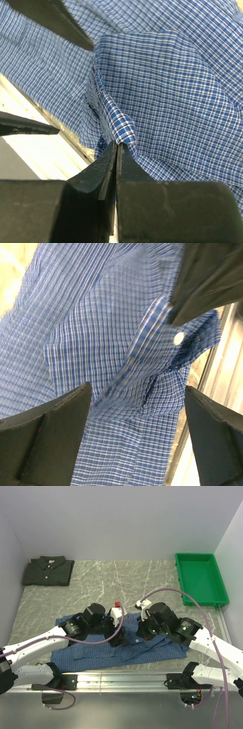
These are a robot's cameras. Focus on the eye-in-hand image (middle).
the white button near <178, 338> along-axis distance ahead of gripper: 5.0 centimetres
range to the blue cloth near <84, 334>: 24.7 centimetres
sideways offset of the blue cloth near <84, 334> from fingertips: 7.1 centimetres left
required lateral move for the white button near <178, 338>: right
